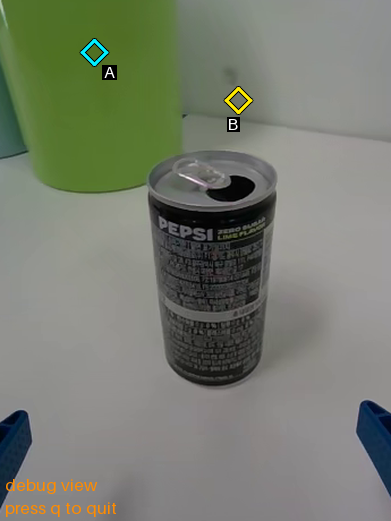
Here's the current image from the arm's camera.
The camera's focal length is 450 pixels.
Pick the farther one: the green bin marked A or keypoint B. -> keypoint B
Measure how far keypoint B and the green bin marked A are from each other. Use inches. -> 9.0 inches
